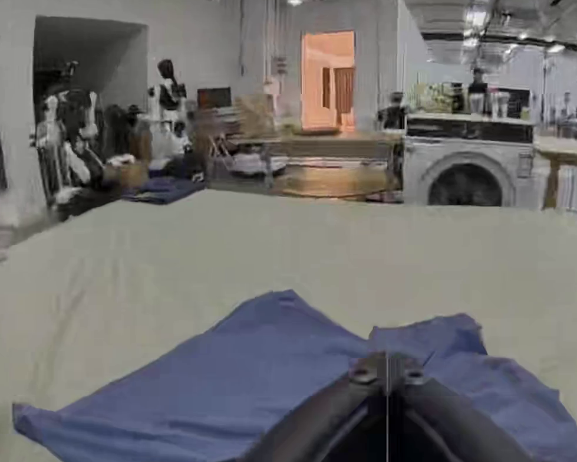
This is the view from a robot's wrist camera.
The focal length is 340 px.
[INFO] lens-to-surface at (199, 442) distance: 0.312 meters
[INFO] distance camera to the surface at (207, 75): 5.613 meters
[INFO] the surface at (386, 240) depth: 0.783 meters
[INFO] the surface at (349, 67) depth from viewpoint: 6.028 meters
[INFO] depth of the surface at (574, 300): 0.427 meters
